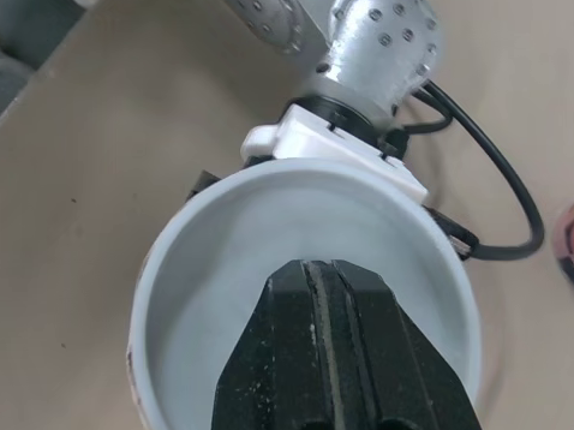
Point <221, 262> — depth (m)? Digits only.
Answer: 0.098
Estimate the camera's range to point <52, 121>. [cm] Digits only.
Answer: 22.7
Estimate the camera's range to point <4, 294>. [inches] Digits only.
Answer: 7.8
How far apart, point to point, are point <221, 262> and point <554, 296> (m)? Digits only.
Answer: 0.239
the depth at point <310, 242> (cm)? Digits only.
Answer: 10.4
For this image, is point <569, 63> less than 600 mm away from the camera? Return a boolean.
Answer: true
